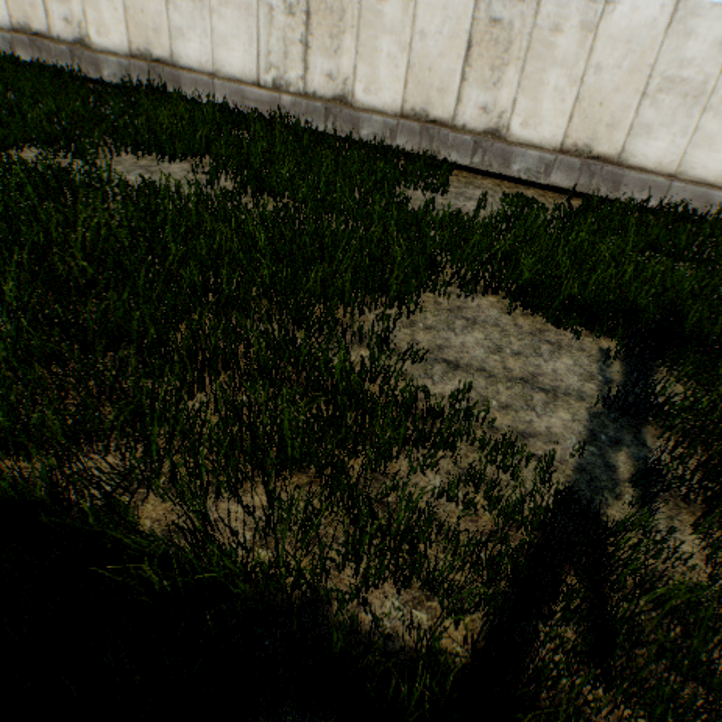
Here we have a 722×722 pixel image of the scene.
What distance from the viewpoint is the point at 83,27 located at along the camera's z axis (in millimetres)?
13427

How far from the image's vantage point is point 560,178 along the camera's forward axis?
10.9 m

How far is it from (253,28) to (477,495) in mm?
12417

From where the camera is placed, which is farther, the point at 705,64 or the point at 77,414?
the point at 705,64

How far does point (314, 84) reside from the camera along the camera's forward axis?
11953 millimetres

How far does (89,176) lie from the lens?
7.42 metres

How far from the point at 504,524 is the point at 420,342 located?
8.14 ft

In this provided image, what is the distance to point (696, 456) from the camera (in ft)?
12.9

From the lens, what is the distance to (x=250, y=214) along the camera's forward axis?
667 centimetres

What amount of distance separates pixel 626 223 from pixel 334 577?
8.67 metres

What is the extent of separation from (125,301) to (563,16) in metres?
9.96

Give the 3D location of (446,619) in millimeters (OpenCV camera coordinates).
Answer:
(502, 1501, 2839)

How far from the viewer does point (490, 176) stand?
1160 cm

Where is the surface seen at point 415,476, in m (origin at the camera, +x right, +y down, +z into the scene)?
(0.42, 0.87, 3.72)

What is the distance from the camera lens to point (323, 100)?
474 inches

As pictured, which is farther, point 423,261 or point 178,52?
point 178,52

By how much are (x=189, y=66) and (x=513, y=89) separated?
804cm

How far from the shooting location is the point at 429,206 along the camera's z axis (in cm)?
875

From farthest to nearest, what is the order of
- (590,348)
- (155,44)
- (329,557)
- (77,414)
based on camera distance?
(155,44), (590,348), (77,414), (329,557)

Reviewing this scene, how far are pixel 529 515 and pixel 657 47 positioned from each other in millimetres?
10201

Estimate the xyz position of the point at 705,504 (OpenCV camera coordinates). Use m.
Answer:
(2.71, 1.13, 3.72)

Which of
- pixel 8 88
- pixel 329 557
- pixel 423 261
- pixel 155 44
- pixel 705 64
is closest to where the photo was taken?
pixel 329 557
